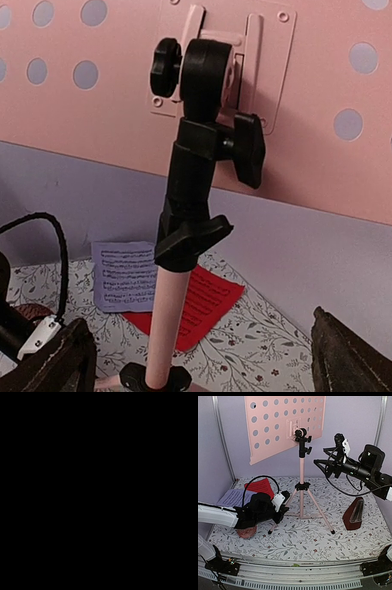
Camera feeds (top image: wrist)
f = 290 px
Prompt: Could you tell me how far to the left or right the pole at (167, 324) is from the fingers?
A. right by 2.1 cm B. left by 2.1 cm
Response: B

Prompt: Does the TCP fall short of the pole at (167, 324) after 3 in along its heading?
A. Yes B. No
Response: B

